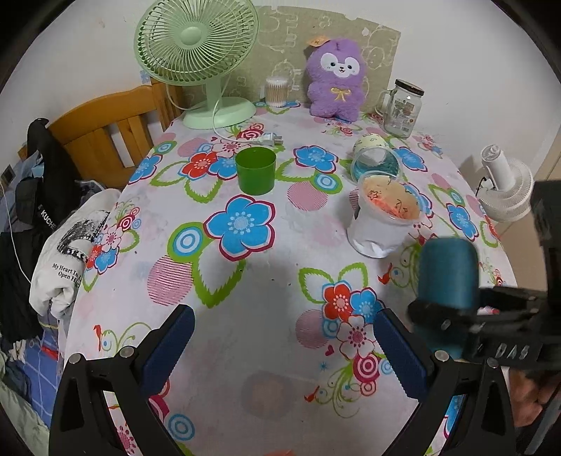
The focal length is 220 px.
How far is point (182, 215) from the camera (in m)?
0.26
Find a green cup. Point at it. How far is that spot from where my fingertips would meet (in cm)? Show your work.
Where the fingertips would meet: at (281, 300), depth ≈ 13.1 cm
Green cup: at (255, 170), depth ≈ 24.4 cm
Forward = object depth - fingertip depth = 24.4 - 13.1 = 11.3 cm
Right of the fingertips ≈ -3.1 cm
Down from the fingertips ≈ -12.2 cm
Straight-line distance = √(forward² + right² + down²) = √(11.3² + (-3.1)² + (-12.2)²) = 16.9 cm
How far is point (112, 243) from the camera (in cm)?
22.6
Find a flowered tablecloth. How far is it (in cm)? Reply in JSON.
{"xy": [245, 281], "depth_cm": 21.3}
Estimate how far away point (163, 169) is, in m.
0.31
